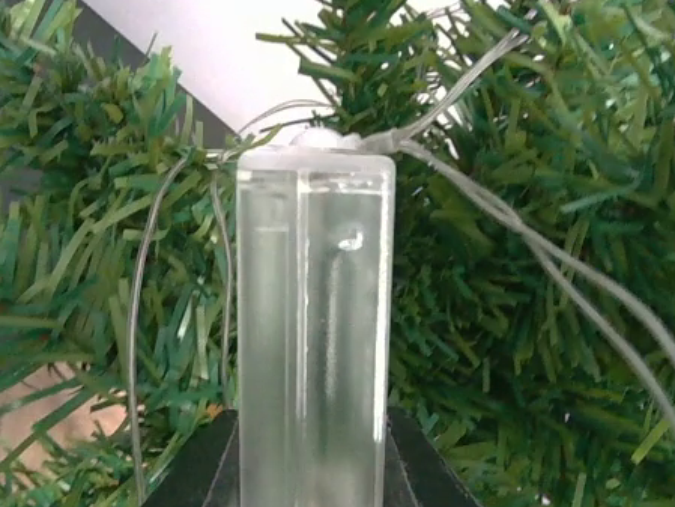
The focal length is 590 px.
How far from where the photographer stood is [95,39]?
0.46 metres

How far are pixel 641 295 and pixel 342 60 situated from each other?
9.1cm

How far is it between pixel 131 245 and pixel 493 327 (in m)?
0.09

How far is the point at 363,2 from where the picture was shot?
0.483ft

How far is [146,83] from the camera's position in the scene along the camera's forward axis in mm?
112

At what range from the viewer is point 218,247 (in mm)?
126

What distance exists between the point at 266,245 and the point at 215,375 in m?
0.06

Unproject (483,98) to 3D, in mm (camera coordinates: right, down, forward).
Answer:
(34, -36, 138)

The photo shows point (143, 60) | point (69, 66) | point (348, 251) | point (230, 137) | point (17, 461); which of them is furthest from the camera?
point (230, 137)

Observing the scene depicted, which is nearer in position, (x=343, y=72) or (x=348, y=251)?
(x=348, y=251)

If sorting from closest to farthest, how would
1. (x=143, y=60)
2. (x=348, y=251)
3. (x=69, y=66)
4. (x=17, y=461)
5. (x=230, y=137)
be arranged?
(x=348, y=251) → (x=69, y=66) → (x=17, y=461) → (x=143, y=60) → (x=230, y=137)

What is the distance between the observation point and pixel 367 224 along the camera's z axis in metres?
0.08

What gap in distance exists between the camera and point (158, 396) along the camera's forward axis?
11.7 cm

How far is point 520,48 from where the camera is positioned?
130 mm

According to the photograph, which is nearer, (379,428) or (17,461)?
(379,428)

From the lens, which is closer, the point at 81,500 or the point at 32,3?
the point at 32,3

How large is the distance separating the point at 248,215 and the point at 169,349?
53 millimetres

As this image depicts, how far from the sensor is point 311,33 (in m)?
0.16

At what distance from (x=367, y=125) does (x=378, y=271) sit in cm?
8.4

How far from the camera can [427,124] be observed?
12.9 centimetres

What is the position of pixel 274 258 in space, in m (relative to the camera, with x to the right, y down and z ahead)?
(-0.008, 0.001, 0.077)

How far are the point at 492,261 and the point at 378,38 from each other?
6.3 cm

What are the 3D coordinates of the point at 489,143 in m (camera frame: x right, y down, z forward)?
(0.035, -0.025, 0.137)
